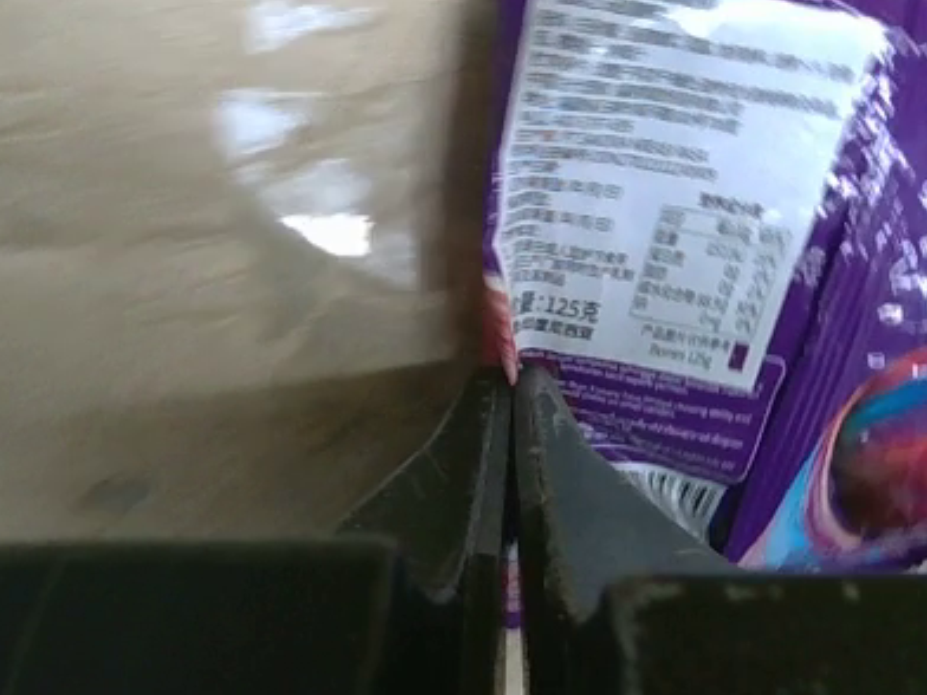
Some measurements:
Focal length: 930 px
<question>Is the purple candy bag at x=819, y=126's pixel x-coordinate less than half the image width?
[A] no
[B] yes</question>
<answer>[A] no</answer>
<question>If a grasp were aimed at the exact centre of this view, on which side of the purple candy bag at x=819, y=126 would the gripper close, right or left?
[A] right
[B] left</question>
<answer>[B] left</answer>
